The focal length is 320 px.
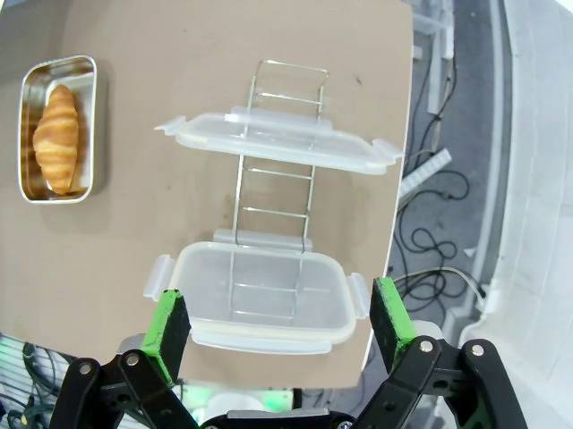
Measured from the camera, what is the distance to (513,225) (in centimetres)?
128.4

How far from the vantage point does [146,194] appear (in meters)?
0.398

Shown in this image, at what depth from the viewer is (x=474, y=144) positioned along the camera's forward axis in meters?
1.347

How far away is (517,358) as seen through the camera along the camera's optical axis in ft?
3.631

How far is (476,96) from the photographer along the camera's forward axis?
130.1cm

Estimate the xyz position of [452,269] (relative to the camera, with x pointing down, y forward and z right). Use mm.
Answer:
(241, 1462, 824)

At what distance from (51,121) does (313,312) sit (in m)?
0.394

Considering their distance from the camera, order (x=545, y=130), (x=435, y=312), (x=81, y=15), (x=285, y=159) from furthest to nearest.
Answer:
(x=435, y=312) > (x=545, y=130) > (x=81, y=15) > (x=285, y=159)

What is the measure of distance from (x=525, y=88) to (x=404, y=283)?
1132 millimetres

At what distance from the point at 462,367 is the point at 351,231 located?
1.121ft

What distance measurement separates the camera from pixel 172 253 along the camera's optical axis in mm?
415

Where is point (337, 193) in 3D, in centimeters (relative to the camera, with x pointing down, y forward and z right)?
(-3.5, 41.5, 6.7)

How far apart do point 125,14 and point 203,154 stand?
23.7cm

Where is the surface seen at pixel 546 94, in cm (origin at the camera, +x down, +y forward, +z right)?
(-55.5, 101.7, 114.0)

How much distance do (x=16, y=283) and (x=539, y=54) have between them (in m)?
1.924

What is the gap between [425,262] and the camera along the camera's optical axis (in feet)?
4.756

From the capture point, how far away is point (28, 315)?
0.417 metres

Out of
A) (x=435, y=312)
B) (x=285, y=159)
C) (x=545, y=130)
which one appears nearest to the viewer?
(x=285, y=159)

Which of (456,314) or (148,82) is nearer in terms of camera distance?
(148,82)

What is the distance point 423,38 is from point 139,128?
4.518 feet

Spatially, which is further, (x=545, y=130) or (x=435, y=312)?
(x=435, y=312)

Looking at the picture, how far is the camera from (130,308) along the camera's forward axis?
0.426 m

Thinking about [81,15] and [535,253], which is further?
[535,253]
